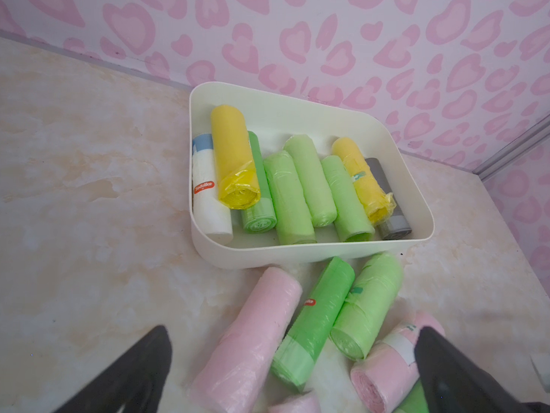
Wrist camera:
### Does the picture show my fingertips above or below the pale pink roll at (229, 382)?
above

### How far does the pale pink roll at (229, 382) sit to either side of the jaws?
left by 5.5cm

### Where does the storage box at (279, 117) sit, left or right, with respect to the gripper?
left

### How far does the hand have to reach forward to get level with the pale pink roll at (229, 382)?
6.4cm

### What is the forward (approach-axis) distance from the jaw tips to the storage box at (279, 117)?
39.2cm

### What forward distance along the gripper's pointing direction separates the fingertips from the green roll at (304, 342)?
10.9cm

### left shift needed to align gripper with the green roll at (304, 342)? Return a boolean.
false

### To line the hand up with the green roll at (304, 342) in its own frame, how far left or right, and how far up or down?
right by 1.2cm, then down by 15.9cm

